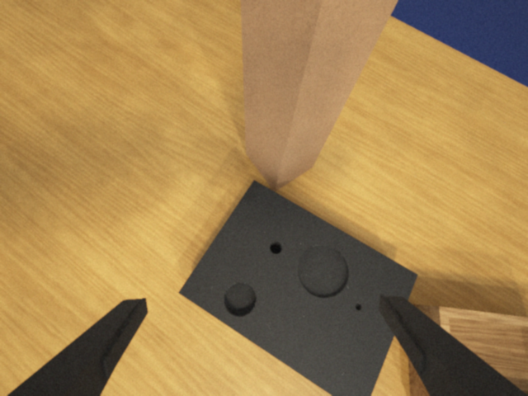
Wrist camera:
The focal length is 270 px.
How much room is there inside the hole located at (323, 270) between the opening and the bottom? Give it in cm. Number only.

0.4

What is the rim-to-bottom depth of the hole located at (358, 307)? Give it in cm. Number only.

0.4

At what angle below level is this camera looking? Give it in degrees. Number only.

71

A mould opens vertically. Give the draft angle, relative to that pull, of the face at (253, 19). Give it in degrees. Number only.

0

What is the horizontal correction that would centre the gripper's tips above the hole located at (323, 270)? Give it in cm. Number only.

5.8

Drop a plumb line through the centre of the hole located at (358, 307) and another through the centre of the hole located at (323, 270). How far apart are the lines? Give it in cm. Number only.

3.8

